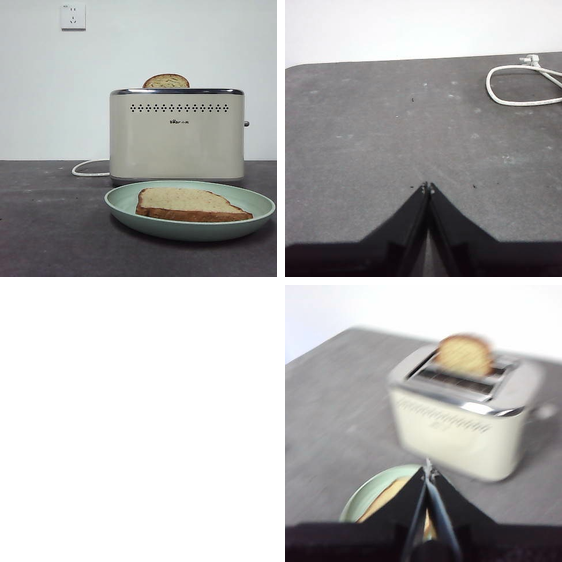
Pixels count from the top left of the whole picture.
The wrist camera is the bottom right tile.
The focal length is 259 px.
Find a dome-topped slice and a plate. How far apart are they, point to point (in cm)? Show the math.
Dome-topped slice: at (464, 353), depth ≈ 45.2 cm
Plate: at (362, 495), depth ≈ 47.7 cm
Offset in the image plane ≈ 31.1 cm
Depth offset = 47.7 − 45.2 = 2.5 cm
Distance = √(offset in the image plane² + depth offset²) = √(31.1² + 2.5²) = 31.2 cm
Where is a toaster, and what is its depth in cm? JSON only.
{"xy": [464, 421], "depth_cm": 40.3}
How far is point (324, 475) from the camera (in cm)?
54.0
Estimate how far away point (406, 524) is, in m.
0.075
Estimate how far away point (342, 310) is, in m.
1.060
